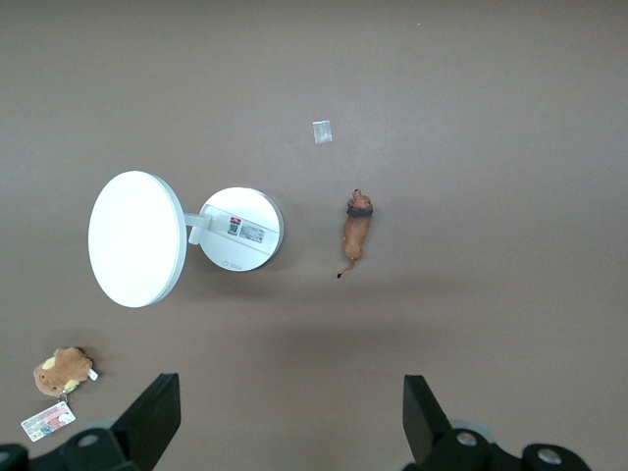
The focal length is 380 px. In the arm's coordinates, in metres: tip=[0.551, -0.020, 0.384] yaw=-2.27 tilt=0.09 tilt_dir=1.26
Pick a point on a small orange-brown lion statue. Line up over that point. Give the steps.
Small orange-brown lion statue: pixel (360, 208)
Going straight down, the gripper lands at: (333, 249)
Offset right in the image ≈ 0.038 m
Offset up in the image ≈ 0.061 m
Image right, in the arm's axes = (cos(yaw), sin(yaw)) = (cos(-2.27), sin(-2.27)) = (-0.644, -0.765)
Image up, in the arm's axes = (-sin(yaw), cos(yaw)) = (0.765, -0.644)
Move = offset right · image right + offset up · image up = 0.038 · (-0.644, -0.765) + 0.061 · (0.765, -0.644) = (0.022, -0.068) m
New position = tip + move = (0.551, -0.020) + (0.022, -0.068) = (0.573, -0.088) m
Distance to move = √(0.022² + (-0.068)²) = 0.071 m
Already lined up (within 0.02 m)? 0.071 ≥ 0.02, so no
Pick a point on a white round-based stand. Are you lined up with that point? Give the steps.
White round-based stand: pixel (138, 221)
Going straight down, the gripper lands at: (333, 249)
Offset right in the image ≈ -0.152 m
Offset up in the image ≈ 0.061 m
Image right, in the arm's axes = (cos(yaw), sin(yaw)) = (cos(-2.27), sin(-2.27)) = (-0.644, -0.765)
Image up, in the arm's axes = (-sin(yaw), cos(yaw)) = (0.765, -0.644)
Move = offset right · image right + offset up · image up = -0.152 · (-0.644, -0.765) + 0.061 · (0.765, -0.644) = (0.145, 0.077) m
New position = tip + move = (0.551, -0.020) + (0.145, 0.077) = (0.696, 0.057) m
Distance to move = √(0.145² + 0.077²) = 0.164 m
Lined up (within 0.02 m)? 0.164 ≥ 0.02, so no
